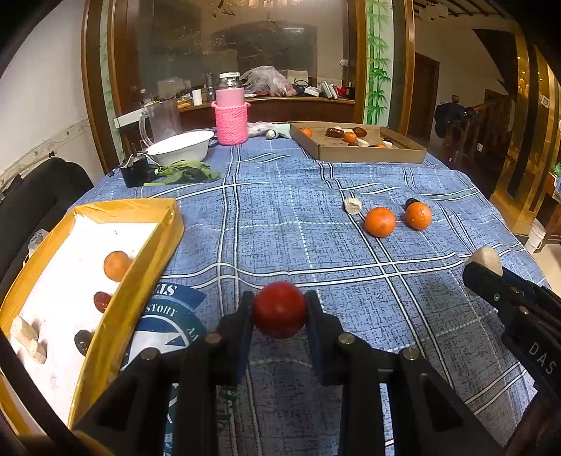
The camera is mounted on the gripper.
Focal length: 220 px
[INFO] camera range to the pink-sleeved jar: 43.3 cm
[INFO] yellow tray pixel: (140, 274)
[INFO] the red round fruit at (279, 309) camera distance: 10.0 cm
